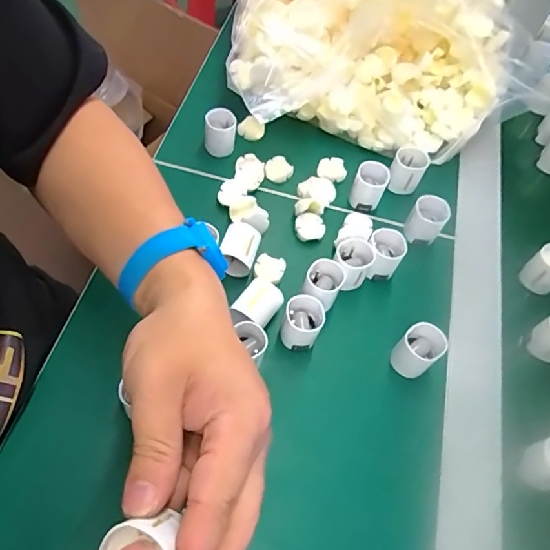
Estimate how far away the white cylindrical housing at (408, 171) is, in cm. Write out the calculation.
Opposite edges: (416, 148), (397, 194)
Real size ≈ 4.8 cm
Size in pixels = √((416 - 397)² + (194 - 148)²) = 50 px
Focal length ≈ 500 px
Depth = focal length · real size / size in pixels = 500 · 4.8 / 50 = 48.0 cm
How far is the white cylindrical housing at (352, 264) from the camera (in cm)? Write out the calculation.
Opposite edges: (353, 237), (353, 290)
Real size ≈ 4.3 cm
Size in pixels = 290 - 237 = 53 px
Depth = focal length · real size / size in pixels = 500 · 4.3 / 53 = 40.6 cm
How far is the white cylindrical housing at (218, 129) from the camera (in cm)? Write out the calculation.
Opposite edges: (221, 107), (219, 158)
Real size ≈ 4.9 cm
Size in pixels = √((221 - 219)² + (158 - 107)²) = 51 px
Depth = focal length · real size / size in pixels = 500 · 4.9 / 51 = 48.0 cm
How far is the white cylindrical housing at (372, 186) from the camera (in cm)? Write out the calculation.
Opposite edges: (377, 161), (360, 211)
Real size ≈ 4.9 cm
Size in pixels = √((377 - 360)² + (211 - 161)²) = 53 px
Depth = focal length · real size / size in pixels = 500 · 4.9 / 53 = 46.2 cm
